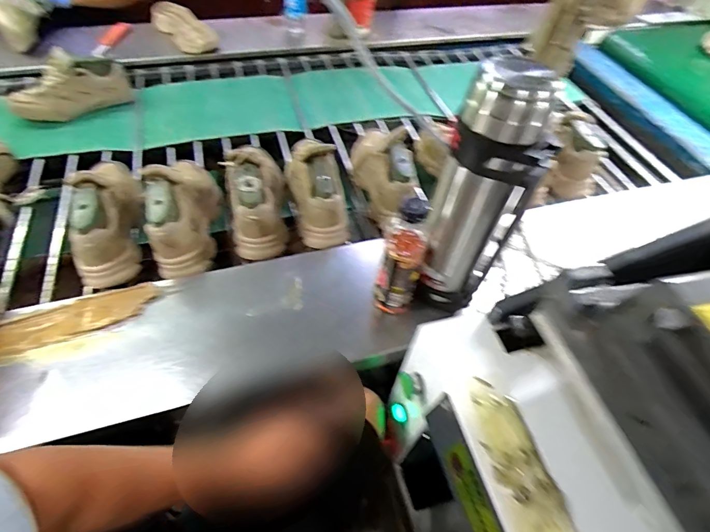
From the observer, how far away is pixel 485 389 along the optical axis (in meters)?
0.488

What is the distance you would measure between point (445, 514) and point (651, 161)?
3.309 ft

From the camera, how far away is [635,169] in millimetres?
1037

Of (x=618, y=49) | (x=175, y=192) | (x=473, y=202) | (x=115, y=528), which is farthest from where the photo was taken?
(x=618, y=49)

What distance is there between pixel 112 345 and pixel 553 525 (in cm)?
63.6

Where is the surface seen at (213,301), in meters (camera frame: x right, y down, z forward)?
(-0.236, 0.060, 0.675)

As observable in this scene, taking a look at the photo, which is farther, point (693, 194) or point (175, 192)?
point (693, 194)

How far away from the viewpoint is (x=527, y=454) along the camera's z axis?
1.460 ft

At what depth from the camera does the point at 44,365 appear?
0.609m

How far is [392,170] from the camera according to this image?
2.652 ft

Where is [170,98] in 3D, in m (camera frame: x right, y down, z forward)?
(-0.496, -0.450, 1.087)

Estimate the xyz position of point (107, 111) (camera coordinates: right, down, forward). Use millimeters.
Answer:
(-603, -378, 985)

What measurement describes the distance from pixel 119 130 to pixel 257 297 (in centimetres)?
68.1

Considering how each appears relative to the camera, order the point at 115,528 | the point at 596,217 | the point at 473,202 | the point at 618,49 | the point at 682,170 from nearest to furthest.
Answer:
the point at 115,528
the point at 473,202
the point at 596,217
the point at 682,170
the point at 618,49

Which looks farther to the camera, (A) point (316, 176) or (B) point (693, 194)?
(B) point (693, 194)

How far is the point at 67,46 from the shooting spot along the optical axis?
1.033 metres

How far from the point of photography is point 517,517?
0.409 m

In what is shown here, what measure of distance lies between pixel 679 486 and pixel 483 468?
16.9 centimetres

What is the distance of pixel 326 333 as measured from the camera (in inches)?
26.62

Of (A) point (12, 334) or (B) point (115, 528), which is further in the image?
(A) point (12, 334)

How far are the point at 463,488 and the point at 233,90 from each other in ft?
3.781

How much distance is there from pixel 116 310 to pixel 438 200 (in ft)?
1.783

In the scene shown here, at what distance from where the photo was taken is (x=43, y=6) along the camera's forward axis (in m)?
1.034
